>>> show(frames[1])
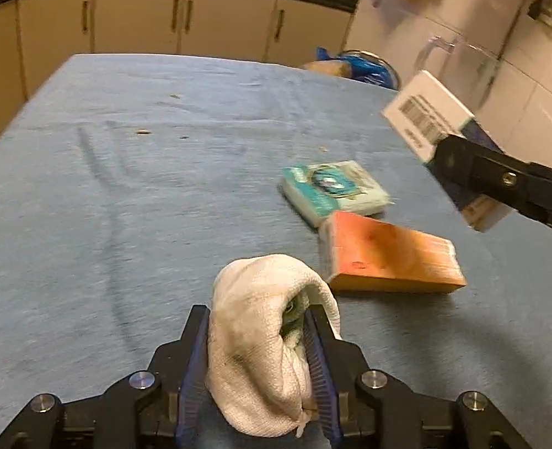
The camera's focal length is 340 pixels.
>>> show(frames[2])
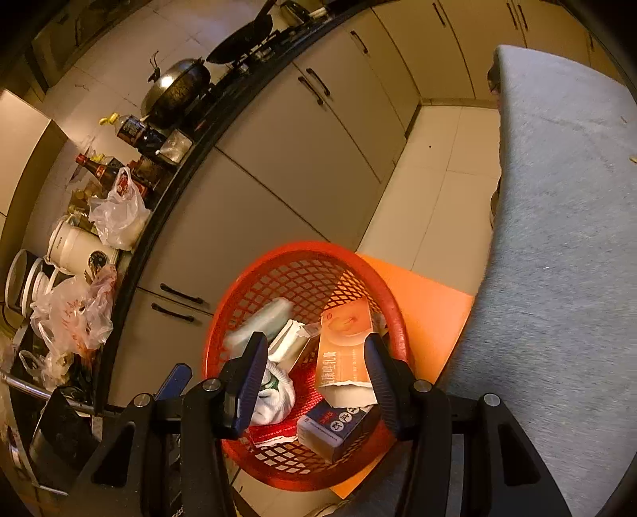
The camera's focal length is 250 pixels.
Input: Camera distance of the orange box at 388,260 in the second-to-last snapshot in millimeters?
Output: About 206 mm.
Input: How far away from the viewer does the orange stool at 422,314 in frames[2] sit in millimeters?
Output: About 292 mm.
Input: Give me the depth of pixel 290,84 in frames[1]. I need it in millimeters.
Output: About 452 mm.
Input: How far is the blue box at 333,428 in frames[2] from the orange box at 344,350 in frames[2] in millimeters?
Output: About 62 mm.
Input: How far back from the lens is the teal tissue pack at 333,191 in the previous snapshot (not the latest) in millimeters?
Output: About 250 mm.
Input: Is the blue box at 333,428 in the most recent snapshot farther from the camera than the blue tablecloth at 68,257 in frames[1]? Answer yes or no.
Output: No.
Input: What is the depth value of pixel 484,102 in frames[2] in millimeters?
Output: About 861 mm.
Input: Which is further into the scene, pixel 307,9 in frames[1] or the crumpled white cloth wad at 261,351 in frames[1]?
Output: Pixel 307,9 in frames[1].
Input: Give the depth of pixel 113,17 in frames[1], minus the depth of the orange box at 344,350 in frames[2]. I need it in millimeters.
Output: 876 mm.
